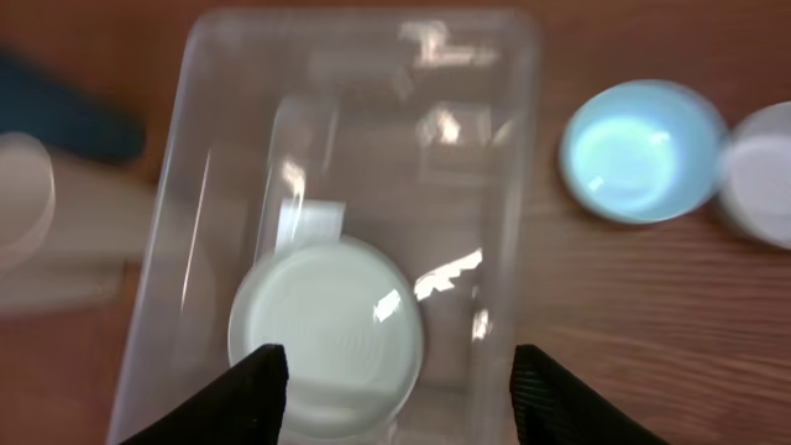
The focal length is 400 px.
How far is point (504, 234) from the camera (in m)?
0.39
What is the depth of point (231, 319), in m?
0.40
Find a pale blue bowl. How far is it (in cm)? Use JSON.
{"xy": [643, 147], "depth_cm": 37.2}
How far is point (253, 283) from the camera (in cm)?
40.1
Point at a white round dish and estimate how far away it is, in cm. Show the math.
Position in the image: (760, 173)
Endpoints: (754, 113), (754, 237)
Size in the image = 237 - 113 = 124 px
Actual size ~ 11.3 cm
Depth = focal length * actual size / size in the image = 400 * 11.3 / 124 = 36.5 cm
